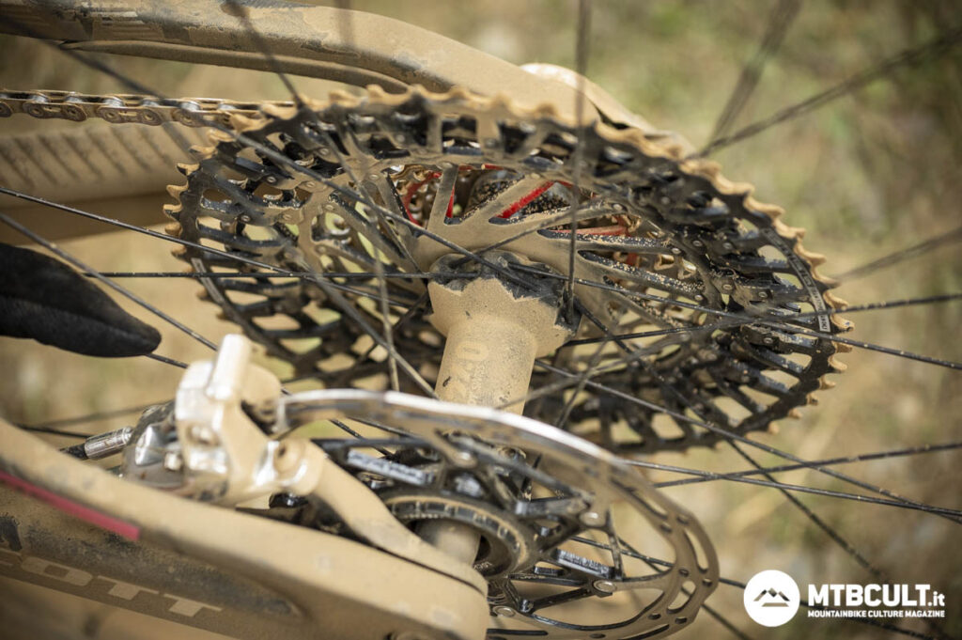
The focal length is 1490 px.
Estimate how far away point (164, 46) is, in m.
0.558
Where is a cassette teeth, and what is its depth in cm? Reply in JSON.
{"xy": [491, 130], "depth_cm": 46.0}
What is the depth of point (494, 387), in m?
0.531
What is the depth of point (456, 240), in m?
0.536
